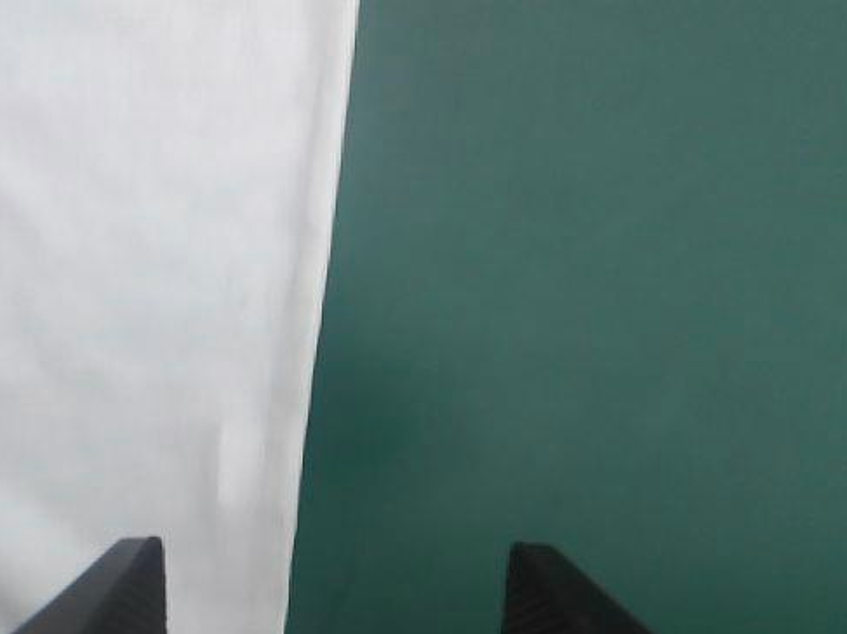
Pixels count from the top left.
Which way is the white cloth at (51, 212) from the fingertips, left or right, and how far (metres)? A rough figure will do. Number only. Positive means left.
+0.07
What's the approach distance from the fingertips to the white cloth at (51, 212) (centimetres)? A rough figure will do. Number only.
12
